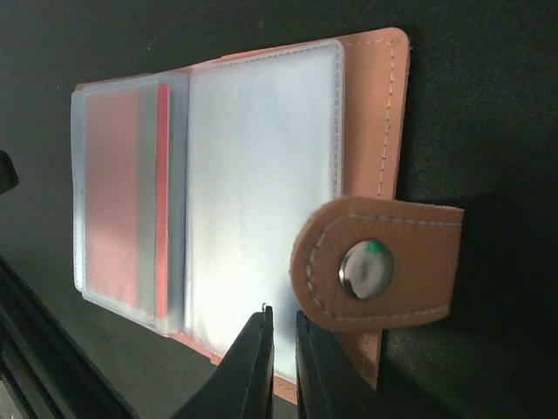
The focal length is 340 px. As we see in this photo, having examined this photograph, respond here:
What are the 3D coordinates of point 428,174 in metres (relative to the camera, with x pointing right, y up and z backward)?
(0.036, 0.009, -0.081)

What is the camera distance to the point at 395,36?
7.9 cm

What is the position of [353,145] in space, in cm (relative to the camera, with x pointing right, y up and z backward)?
(1.9, 1.6, -8.4)

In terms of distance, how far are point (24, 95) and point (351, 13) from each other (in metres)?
0.228

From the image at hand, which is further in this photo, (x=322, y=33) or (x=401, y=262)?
(x=322, y=33)

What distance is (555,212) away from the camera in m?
0.067

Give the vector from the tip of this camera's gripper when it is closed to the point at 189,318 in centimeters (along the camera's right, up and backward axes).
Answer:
(-3.4, -0.5, -2.7)

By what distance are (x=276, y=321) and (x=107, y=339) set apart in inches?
4.74

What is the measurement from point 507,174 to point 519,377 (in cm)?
4.3

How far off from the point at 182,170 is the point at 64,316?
0.483ft

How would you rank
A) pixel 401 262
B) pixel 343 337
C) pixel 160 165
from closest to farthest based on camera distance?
pixel 401 262 < pixel 343 337 < pixel 160 165

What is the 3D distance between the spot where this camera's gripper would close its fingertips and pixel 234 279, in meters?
0.022

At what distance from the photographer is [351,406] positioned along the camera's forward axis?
5.1cm

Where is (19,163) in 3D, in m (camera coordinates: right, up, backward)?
(-0.177, 0.032, -0.233)

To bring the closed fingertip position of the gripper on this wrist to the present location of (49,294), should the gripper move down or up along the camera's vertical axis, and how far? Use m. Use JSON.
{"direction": "down", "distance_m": 0.020}

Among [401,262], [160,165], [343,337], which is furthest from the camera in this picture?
[160,165]

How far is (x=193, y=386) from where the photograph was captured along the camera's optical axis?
0.135 meters

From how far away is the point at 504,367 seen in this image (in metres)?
0.073

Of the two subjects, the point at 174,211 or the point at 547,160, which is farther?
the point at 174,211

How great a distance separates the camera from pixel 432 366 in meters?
0.082

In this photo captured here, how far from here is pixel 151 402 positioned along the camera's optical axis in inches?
6.05

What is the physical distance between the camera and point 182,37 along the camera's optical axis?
0.423 ft

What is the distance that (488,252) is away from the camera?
0.243 feet

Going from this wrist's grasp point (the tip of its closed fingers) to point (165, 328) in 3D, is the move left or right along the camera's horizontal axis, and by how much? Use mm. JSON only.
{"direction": "left", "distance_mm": 43}

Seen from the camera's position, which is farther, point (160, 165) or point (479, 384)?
point (160, 165)

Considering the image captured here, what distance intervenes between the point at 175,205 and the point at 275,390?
6.8 centimetres

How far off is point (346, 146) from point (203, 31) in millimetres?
76
